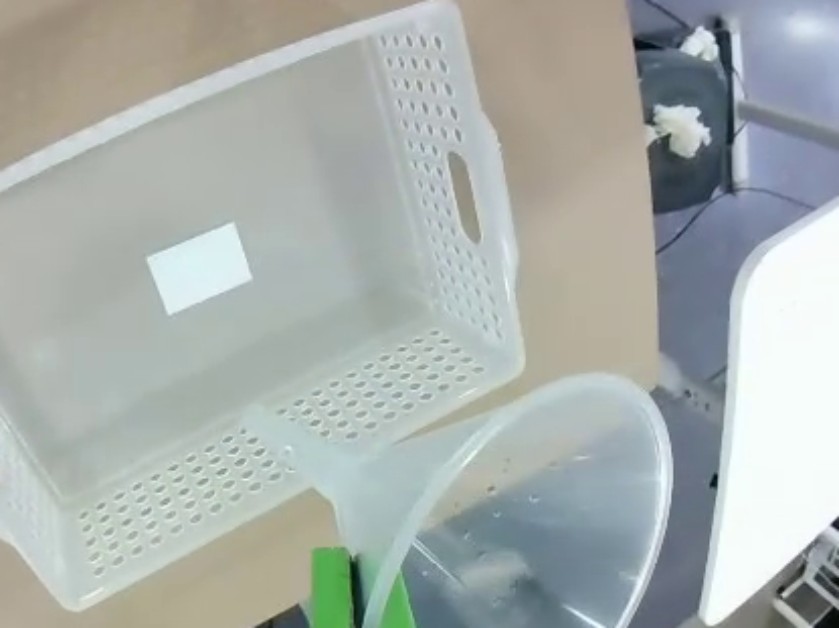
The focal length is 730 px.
Question: In the real world, how wide is the white label?
Answer: 3.2 cm

Question: What's your best estimate of how long the white label is?
Answer: 4.9 cm

Question: Check which of the funnel at pixel column 518, row 517 and the white label is farther from the camera.
Answer: The white label

